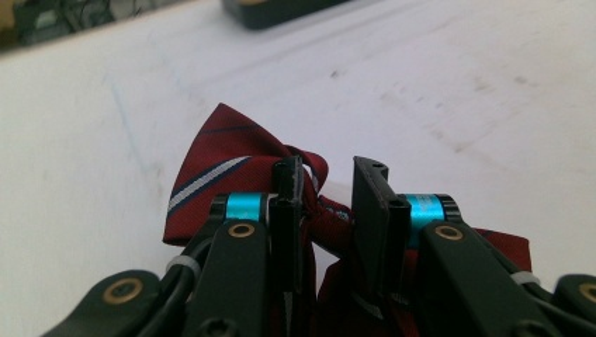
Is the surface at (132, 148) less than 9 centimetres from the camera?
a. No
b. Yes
a

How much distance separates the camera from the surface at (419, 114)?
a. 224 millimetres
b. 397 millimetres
a

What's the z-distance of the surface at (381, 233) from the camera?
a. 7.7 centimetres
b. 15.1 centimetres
a

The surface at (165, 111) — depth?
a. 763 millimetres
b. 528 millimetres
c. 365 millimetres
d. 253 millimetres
d

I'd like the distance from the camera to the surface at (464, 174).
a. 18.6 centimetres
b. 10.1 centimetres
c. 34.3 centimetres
a

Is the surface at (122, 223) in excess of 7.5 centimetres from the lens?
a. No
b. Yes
b

